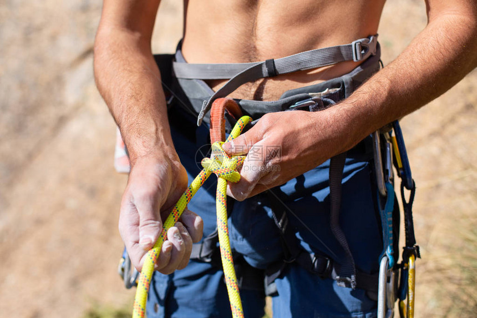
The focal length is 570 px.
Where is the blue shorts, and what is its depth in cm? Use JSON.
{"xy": [267, 240], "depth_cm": 91.7}
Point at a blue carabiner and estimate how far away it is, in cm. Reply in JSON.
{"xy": [403, 156], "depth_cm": 93.0}
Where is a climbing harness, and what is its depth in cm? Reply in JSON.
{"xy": [288, 240], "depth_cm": 91.0}
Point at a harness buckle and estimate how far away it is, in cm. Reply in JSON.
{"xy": [305, 103], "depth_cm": 83.8}
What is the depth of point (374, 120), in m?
0.82
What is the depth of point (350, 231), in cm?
88.6
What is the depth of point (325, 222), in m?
0.90
